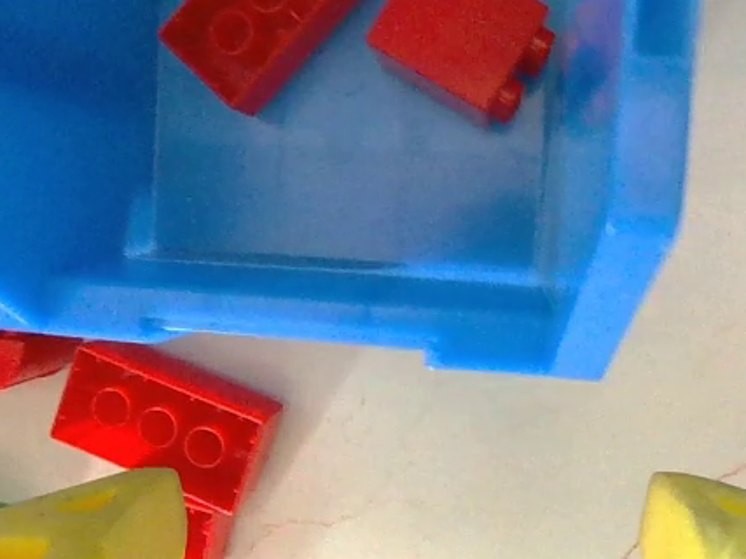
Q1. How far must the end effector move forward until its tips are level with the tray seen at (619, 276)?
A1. 3.3 cm.

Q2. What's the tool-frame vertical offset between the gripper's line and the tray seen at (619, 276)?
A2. Up: 1.8 cm.

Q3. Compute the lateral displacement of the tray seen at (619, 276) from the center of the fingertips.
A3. Right: 3.4 cm.

